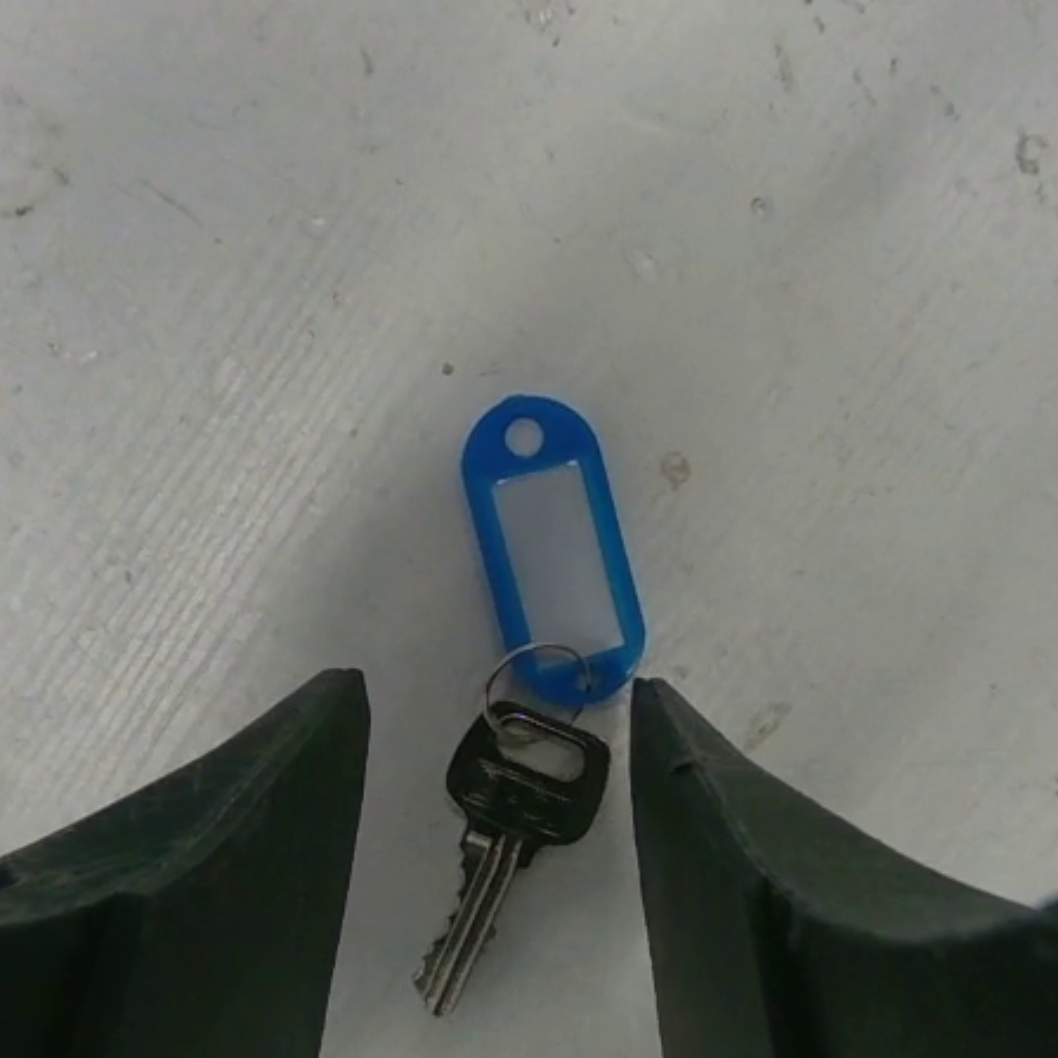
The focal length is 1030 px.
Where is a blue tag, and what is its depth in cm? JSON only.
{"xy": [532, 466], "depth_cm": 16.1}
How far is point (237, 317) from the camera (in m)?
0.155
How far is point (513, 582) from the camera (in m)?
0.161
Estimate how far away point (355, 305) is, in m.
0.156
